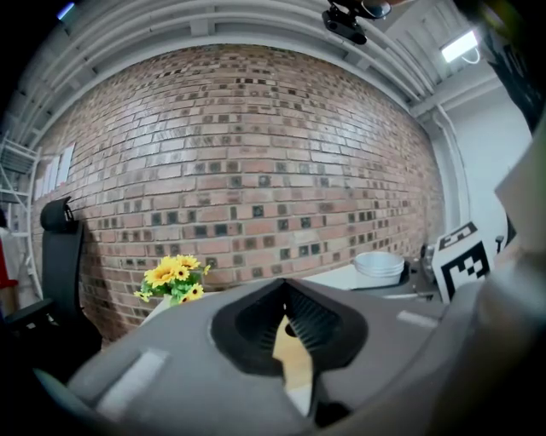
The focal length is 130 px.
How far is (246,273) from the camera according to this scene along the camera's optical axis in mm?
449

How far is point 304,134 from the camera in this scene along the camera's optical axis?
0.532 metres

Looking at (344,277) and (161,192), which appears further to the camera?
(344,277)

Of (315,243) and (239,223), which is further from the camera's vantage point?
(315,243)

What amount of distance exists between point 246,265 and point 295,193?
1.108ft

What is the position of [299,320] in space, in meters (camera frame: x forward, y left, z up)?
(0.079, -0.016, -0.079)

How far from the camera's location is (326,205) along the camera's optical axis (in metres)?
0.541

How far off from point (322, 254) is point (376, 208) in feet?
1.423

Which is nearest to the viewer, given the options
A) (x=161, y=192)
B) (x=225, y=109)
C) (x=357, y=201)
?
(x=161, y=192)

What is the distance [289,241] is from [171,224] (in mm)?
455

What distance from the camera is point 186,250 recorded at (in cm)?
40.0

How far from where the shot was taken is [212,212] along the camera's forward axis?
43.1 centimetres

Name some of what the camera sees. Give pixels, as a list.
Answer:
- cups [379,266]

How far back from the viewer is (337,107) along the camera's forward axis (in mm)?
600

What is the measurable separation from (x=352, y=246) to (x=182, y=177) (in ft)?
2.620

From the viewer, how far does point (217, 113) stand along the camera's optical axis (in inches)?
17.32

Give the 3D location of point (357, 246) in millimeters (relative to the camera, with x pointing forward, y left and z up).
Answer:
(578, -403, -157)

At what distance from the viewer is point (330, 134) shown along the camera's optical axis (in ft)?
1.868
